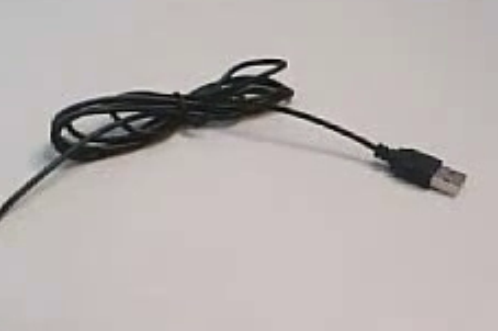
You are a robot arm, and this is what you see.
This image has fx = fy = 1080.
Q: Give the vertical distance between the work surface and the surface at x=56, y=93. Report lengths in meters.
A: 0.000
